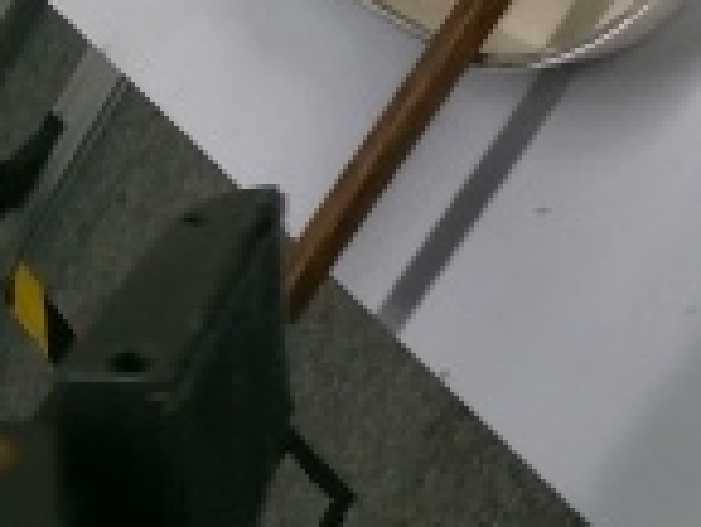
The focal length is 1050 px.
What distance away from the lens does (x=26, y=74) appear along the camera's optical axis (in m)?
1.375

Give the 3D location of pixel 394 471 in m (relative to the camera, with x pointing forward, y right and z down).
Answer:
(0.931, 0.040, 0.180)

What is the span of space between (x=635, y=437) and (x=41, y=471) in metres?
0.107

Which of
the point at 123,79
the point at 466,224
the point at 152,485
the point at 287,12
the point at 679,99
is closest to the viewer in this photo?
the point at 152,485

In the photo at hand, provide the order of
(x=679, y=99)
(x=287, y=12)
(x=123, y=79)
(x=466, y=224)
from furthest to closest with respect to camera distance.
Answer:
1. (x=123, y=79)
2. (x=287, y=12)
3. (x=466, y=224)
4. (x=679, y=99)

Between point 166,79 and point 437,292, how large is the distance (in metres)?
0.090

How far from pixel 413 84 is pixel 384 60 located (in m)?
0.040

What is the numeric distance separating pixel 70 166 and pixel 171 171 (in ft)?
0.575

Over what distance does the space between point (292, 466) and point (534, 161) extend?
0.858m

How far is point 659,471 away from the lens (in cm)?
15.2

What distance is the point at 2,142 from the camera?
1383mm

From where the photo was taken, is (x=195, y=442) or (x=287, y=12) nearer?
(x=195, y=442)

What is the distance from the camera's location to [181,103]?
231 millimetres

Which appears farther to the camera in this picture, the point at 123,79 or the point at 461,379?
the point at 123,79

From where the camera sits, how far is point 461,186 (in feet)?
0.596

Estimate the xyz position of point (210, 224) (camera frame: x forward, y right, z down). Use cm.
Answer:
(9.7, -1.3, -0.4)

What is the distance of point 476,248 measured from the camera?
178 millimetres

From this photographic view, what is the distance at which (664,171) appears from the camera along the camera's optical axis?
0.159 metres

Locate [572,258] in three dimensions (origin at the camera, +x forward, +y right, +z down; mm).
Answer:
(167, 36, -1)

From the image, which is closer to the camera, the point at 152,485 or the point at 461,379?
the point at 152,485

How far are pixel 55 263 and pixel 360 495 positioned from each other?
0.519m

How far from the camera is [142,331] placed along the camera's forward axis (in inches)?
3.12

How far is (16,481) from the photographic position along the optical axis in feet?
0.221
